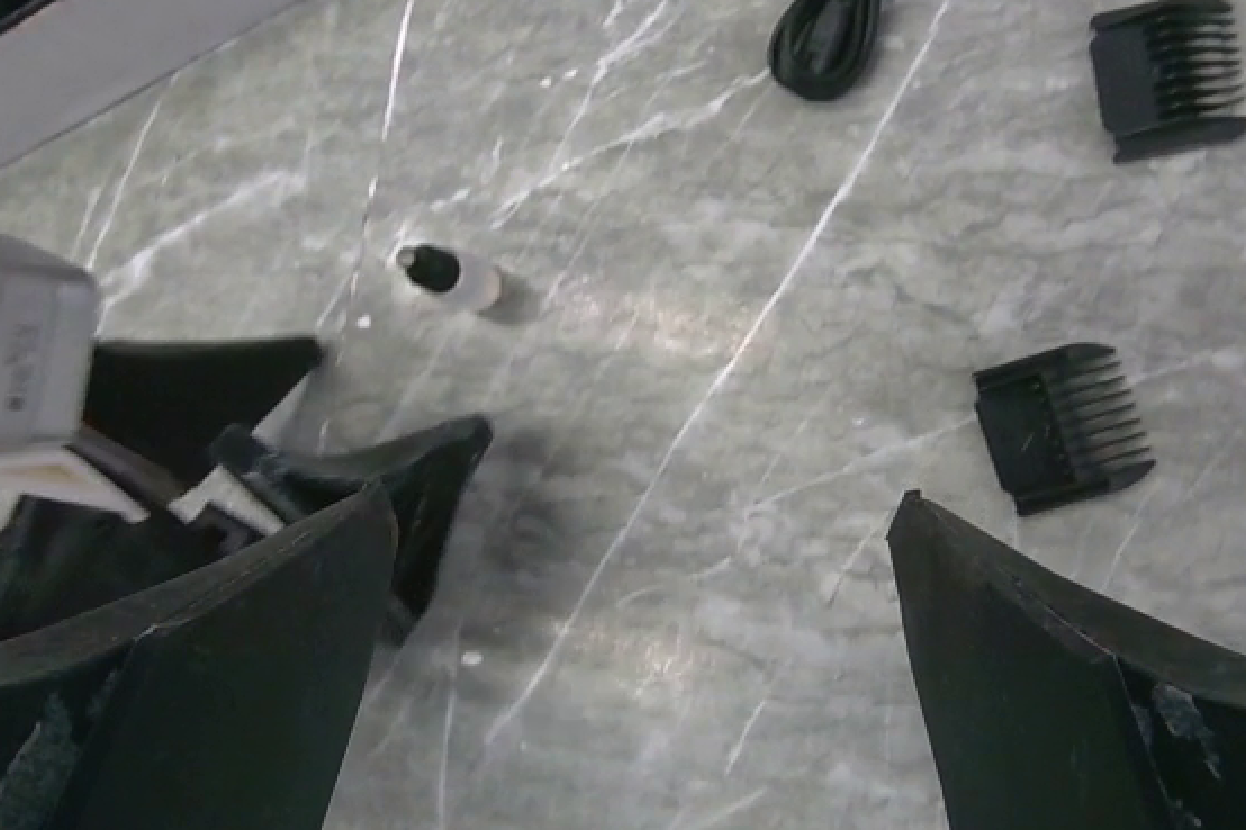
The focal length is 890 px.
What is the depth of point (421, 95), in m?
0.363
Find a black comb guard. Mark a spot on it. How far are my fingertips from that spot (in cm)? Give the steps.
Where the fingertips would meet: at (639, 517), depth ≈ 14.9 cm
Black comb guard: at (1166, 52), depth ≈ 28.1 cm
Ahead = object depth − fingertip depth = 28.1 − 14.9 = 13.2 cm
Right of the fingertips ≈ 16.4 cm
Down from the fingertips ≈ -13.2 cm
Straight-line distance = √(ahead² + right² + down²) = √(13.2² + 16.4² + (-13.2)²) = 24.8 cm
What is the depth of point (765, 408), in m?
0.318
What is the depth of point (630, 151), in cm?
33.8
